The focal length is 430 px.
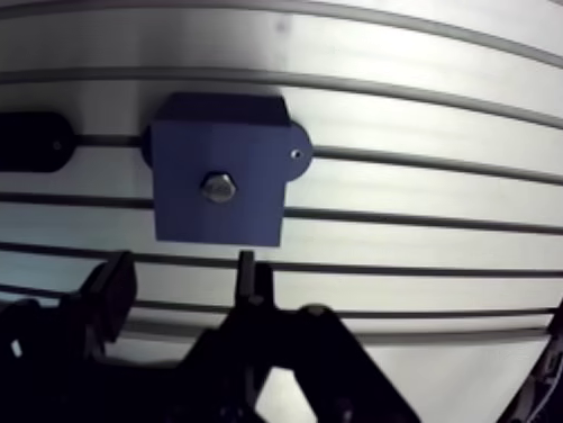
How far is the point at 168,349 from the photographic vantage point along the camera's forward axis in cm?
37.1

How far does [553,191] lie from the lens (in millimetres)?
328

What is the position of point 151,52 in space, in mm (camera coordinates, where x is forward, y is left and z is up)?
(263, 85, 106)

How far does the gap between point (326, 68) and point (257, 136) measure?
0.285ft

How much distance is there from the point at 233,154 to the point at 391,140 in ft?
0.425

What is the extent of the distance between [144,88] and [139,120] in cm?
2.4

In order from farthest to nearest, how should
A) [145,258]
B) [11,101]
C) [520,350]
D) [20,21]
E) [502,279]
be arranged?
[520,350] → [502,279] → [145,258] → [11,101] → [20,21]

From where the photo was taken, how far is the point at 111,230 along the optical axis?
0.325 metres

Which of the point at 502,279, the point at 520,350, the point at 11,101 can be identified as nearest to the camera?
the point at 11,101

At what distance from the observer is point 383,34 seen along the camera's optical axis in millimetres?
265

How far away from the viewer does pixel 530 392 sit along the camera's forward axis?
444 mm

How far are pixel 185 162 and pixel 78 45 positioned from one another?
0.127 m

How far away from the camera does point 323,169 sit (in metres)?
0.310

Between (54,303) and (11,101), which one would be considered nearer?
(11,101)

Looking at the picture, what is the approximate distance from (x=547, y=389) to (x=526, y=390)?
0.098ft

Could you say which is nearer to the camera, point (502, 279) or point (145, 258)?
point (145, 258)

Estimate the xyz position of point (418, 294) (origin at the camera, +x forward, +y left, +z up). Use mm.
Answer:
(371, -124, -74)

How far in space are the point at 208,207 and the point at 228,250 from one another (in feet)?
0.338

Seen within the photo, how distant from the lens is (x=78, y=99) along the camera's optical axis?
27.5 cm

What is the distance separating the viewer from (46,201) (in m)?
0.312

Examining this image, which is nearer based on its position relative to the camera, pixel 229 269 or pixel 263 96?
pixel 263 96

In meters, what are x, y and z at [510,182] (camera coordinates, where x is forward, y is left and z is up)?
(0.321, -0.191, 0.025)

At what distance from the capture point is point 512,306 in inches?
15.28
